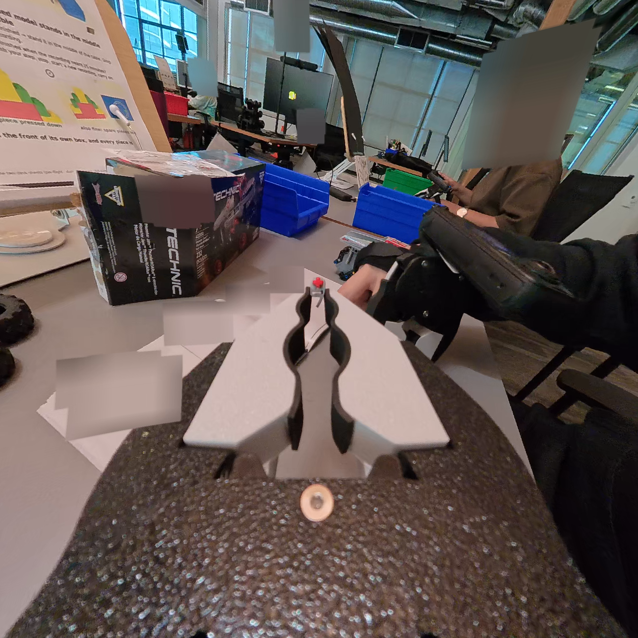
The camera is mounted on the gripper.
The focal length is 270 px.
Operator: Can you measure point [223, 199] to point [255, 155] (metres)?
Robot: 3.37 metres
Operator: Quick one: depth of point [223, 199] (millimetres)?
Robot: 357 millimetres
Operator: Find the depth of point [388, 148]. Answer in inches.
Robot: 132 inches
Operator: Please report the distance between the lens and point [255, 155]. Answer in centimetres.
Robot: 316 centimetres
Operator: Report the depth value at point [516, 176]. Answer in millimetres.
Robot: 1030 millimetres
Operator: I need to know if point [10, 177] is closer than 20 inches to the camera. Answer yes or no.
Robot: yes
